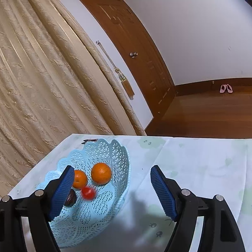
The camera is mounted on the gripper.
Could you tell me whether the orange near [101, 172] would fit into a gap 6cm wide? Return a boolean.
true
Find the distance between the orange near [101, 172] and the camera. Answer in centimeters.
Looks like 20.3cm.
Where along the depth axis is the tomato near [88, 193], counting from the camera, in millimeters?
Approximately 196mm.
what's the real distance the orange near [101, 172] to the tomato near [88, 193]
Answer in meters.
Approximately 0.043m.
